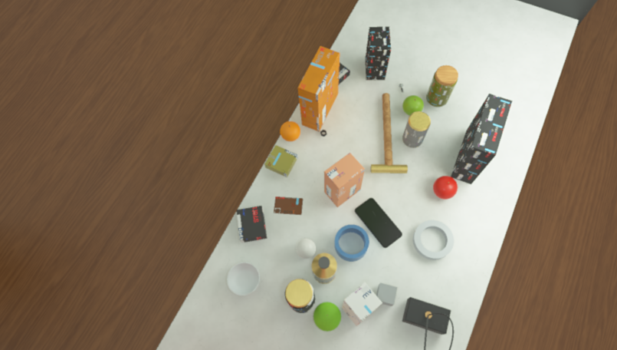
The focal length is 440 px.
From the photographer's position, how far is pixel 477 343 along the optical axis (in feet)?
6.423

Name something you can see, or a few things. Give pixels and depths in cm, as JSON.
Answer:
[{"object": "can", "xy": [416, 129], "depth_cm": 128.7}, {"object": "box", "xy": [281, 160], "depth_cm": 136.6}]

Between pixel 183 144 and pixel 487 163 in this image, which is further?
pixel 183 144

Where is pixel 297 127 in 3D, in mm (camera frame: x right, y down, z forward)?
(-36, -148, 1380)

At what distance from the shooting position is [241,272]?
4.150ft

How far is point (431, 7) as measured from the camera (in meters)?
1.607

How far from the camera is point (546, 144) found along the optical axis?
7.571 ft

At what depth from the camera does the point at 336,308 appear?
1167 mm

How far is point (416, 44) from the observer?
5.077ft

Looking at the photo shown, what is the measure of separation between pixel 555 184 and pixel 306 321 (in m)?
1.650

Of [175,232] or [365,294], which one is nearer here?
[365,294]

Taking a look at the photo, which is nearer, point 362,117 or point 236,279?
point 236,279

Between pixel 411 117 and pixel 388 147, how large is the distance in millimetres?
124

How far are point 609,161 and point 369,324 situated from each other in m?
1.802

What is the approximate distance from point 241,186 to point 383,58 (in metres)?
1.154

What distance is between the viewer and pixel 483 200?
132.1 centimetres

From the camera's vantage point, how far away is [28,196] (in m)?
2.314

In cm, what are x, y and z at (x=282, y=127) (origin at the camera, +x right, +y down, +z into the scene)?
(-8.2, -14.8, 138.3)
